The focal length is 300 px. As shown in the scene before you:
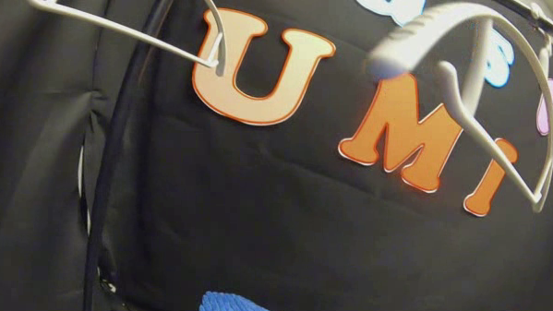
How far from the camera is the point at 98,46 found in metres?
0.60

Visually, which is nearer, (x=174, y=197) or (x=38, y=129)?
(x=38, y=129)

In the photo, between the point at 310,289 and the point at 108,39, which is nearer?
the point at 108,39

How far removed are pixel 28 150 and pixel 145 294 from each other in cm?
76.4

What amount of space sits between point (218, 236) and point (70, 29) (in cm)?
76.3

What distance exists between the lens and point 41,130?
504 millimetres

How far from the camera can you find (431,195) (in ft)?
2.56

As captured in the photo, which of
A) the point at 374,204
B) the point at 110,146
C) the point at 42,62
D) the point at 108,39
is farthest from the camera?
the point at 374,204

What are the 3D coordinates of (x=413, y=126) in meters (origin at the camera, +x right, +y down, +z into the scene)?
(0.372, -0.096, 0.739)

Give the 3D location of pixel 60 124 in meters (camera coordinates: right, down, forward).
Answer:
(-0.503, -0.103, 0.562)

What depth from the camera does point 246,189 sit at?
0.80 metres

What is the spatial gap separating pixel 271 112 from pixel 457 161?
1.842ft

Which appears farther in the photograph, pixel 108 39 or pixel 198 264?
pixel 198 264

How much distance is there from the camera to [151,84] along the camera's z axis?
0.71 m

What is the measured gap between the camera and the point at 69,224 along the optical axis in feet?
2.20

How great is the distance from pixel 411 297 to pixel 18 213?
1.23 meters

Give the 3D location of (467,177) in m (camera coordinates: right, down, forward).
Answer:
(0.588, 0.053, 0.761)

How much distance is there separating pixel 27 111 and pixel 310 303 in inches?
40.77

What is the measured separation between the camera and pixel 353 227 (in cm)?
81.6

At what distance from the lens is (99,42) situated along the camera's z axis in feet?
1.97

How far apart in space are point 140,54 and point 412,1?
767 millimetres

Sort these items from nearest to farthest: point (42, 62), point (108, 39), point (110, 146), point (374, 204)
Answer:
point (110, 146) < point (42, 62) < point (108, 39) < point (374, 204)

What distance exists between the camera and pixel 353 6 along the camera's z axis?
0.65m
